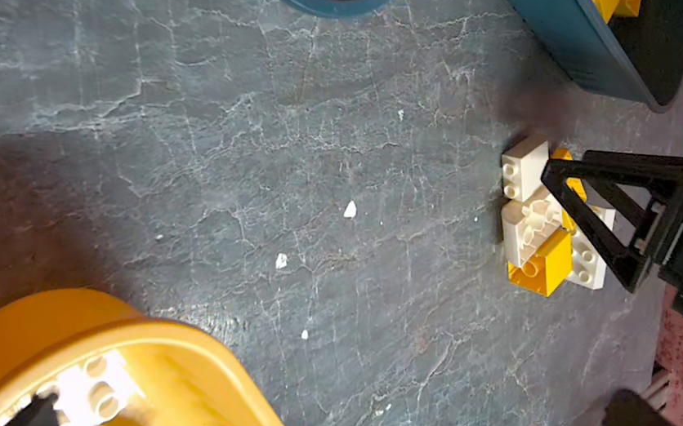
Work out how far the spot at (635, 37) is from the camera's viewpoint. (in mm) Leave out the unit.
Answer: 462
What depth does the camera see the spot at (229, 397) at? (in mm) Leave out the unit.
Answer: 196
From where the camera stands, is the spot at (534, 361) or the spot at (456, 296) closer?
Answer: spot at (456, 296)
Let me know the depth of the spot at (550, 352). (in mm) Leave out the unit.
Answer: 518
How far away from the viewer does the spot at (281, 208) sit? (in mm) Leave out the unit.
Answer: 265
At what distance from the camera does the spot at (70, 247) appear? (in mm) Leave out the unit.
Answer: 201
Work out how far the spot at (281, 208) is from the spot at (229, 397). (in mm) Leave out the unit.
Answer: 91
